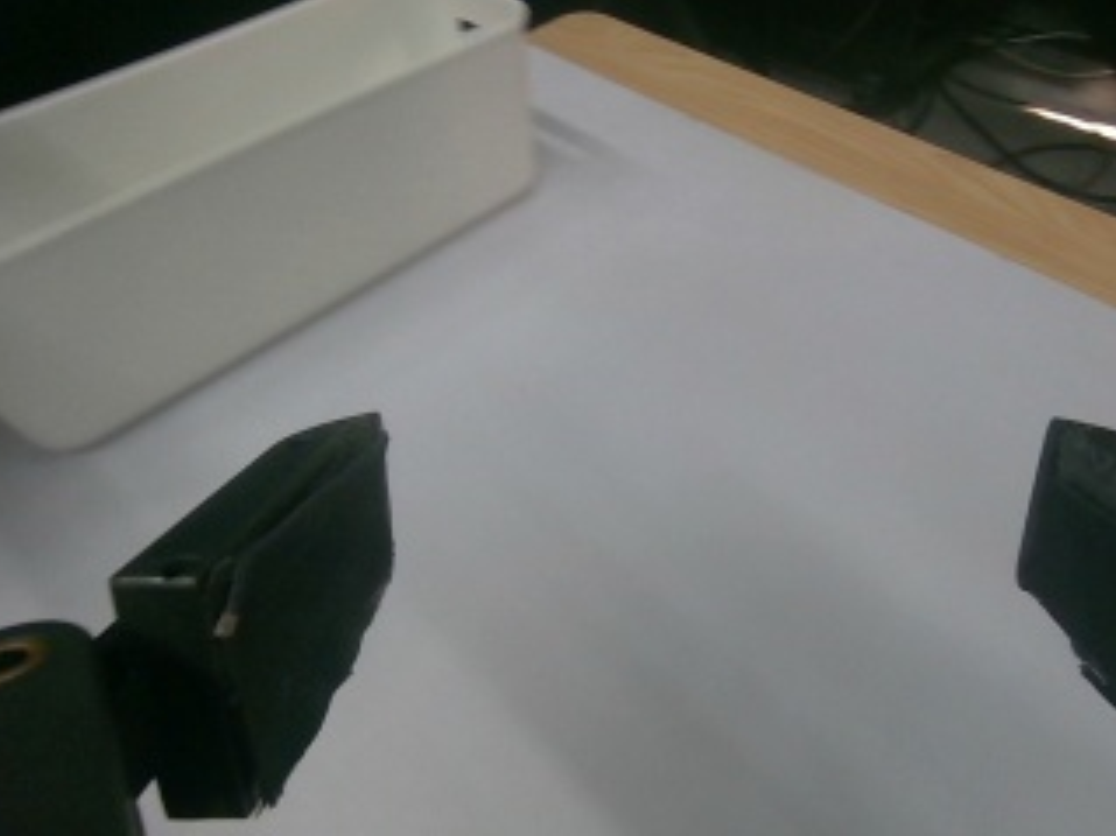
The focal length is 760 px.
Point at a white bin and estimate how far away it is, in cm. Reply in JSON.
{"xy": [141, 218], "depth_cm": 27.2}
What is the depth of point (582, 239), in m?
0.390
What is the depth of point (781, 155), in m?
0.464
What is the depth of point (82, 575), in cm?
27.9
